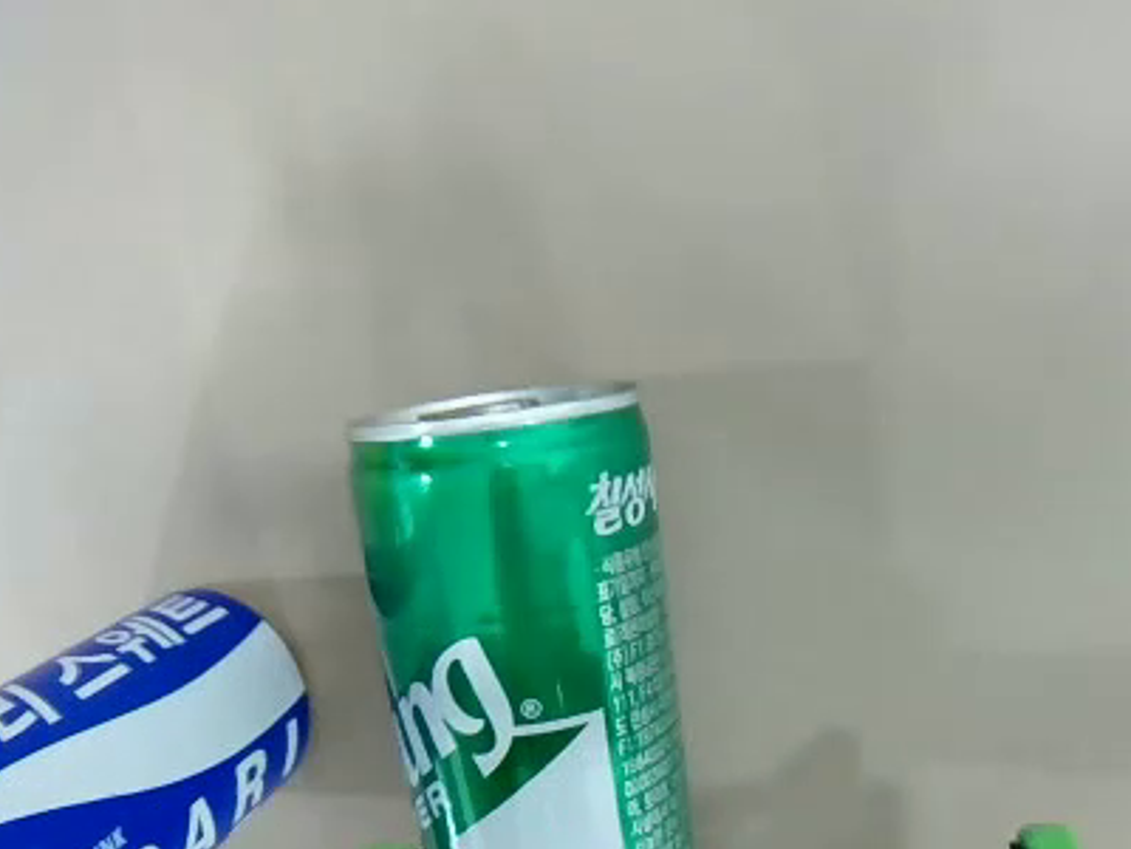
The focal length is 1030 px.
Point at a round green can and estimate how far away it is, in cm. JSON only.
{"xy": [532, 788], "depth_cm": 16.1}
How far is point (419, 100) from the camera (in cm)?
18.3
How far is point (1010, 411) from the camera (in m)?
0.19
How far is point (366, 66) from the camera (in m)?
0.18
